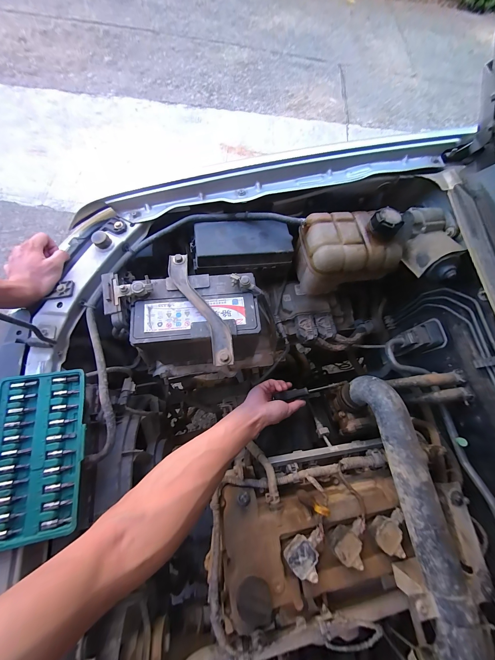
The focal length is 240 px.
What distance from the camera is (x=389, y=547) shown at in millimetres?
429

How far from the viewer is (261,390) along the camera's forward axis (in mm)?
534

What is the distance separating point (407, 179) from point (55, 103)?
2.415 m

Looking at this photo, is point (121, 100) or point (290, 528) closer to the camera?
point (290, 528)

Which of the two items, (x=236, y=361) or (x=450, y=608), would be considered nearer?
(x=450, y=608)

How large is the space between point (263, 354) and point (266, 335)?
50 mm

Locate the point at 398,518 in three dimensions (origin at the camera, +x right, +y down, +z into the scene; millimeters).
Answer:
(279, 348, 452)

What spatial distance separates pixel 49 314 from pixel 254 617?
60.3 centimetres

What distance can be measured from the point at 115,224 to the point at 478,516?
3.132 feet

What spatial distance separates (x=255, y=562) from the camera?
1.355ft

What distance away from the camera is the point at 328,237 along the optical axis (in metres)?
0.485

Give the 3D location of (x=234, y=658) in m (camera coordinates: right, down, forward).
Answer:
(-0.021, 0.541, 0.403)

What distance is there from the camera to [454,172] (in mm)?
508

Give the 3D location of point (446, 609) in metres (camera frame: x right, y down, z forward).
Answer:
(0.287, 0.403, 0.352)

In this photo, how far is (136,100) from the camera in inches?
73.46

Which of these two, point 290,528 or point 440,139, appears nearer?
point 290,528

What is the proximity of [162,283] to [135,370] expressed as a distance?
0.308 meters

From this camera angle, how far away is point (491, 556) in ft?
1.588

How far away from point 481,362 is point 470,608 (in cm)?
37.2

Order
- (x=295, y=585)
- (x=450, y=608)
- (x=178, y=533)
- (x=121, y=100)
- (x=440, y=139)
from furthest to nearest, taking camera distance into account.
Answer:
(x=121, y=100) → (x=440, y=139) → (x=295, y=585) → (x=450, y=608) → (x=178, y=533)

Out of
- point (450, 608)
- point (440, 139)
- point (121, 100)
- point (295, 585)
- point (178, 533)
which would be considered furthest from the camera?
point (121, 100)

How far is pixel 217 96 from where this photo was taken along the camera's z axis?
83.48 inches

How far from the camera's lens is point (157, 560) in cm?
27.1
